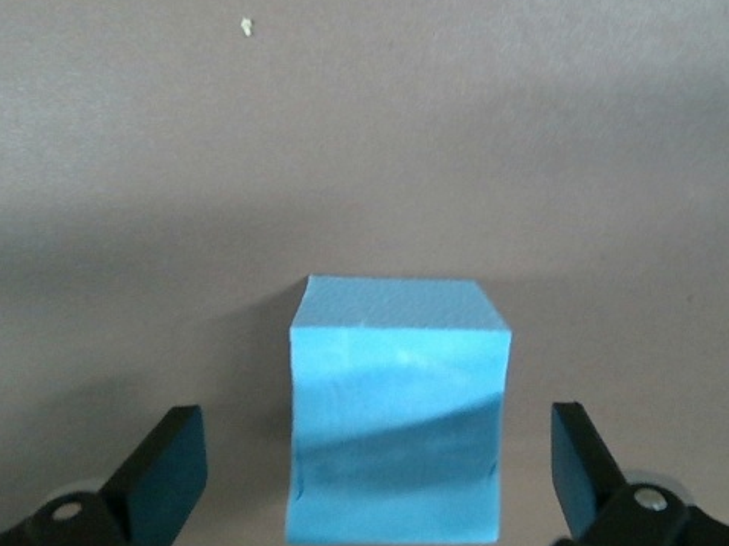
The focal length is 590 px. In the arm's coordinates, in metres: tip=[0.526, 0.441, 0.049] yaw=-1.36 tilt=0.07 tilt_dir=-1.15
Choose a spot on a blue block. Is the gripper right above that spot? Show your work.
Blue block: pixel (397, 411)
Going straight down, the gripper lands at: (378, 413)
Error right in the picture ≈ 0.005 m
Error up in the picture ≈ 0.007 m
Picture right, in the arm's axes = (cos(yaw), sin(yaw)) = (cos(-1.36), sin(-1.36)) = (0.209, -0.978)
Picture up, in the arm's axes = (-sin(yaw), cos(yaw)) = (0.978, 0.209)
Move = error right × picture right + error up × picture up = 0.005 × (0.209, -0.978) + 0.007 × (0.978, 0.209) = (0.008, -0.003) m
Goal = tip + move = (0.526, 0.441) + (0.008, -0.003) = (0.534, 0.438) m
Distance to move = √(0.008² + (-0.003)²) = 0.009 m
Lined up (within 0.02 m)? 0.009 < 0.02, so yes
